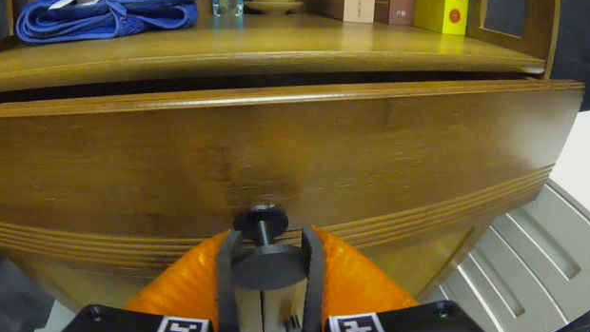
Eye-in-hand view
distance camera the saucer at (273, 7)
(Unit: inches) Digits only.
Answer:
14.3
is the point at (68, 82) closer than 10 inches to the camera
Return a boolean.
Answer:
true
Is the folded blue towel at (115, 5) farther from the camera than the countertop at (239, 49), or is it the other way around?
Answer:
folded blue towel
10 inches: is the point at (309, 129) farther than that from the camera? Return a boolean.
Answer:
false
